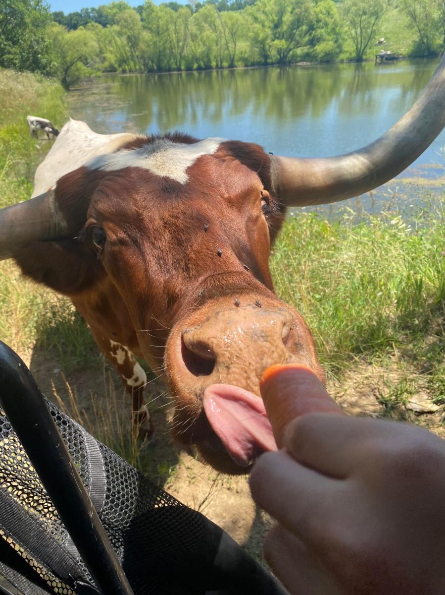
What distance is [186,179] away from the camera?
2588mm

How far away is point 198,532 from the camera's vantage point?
1646 mm

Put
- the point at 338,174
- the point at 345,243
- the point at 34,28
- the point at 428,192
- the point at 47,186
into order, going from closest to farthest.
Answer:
the point at 338,174 < the point at 47,186 < the point at 345,243 < the point at 428,192 < the point at 34,28

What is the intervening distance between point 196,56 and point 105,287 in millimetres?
69524

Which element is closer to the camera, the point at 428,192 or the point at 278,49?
the point at 428,192

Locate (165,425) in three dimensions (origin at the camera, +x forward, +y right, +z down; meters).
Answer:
(4.26, -0.59, 1.32)

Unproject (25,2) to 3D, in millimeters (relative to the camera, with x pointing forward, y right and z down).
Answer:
(35062, -16733, -25057)

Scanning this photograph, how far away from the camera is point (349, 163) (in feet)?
11.3

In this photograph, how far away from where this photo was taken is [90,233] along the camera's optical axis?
2.93m

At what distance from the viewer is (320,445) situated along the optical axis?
677mm

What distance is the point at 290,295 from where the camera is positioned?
16.4ft

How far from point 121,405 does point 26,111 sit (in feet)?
65.7

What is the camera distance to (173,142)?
3104 millimetres

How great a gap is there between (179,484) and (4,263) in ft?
15.7

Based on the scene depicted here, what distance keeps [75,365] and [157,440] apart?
1546 mm

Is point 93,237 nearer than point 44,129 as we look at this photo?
Yes

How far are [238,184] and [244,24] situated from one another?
60.7 metres

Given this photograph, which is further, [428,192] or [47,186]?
[428,192]

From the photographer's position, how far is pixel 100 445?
1.52m

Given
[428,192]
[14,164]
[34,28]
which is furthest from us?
[34,28]

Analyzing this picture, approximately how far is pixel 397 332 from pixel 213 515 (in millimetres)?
2583

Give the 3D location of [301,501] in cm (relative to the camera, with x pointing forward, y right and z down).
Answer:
(65, 13, 32)

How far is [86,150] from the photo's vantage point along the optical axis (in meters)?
4.80
